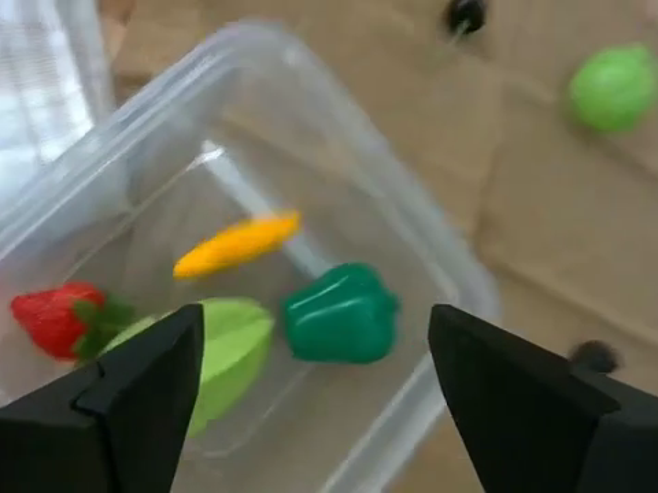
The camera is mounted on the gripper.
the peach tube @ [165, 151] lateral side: Not visible
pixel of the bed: Not in frame
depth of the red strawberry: 17 centimeters
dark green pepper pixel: [340, 315]
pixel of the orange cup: Not in the image
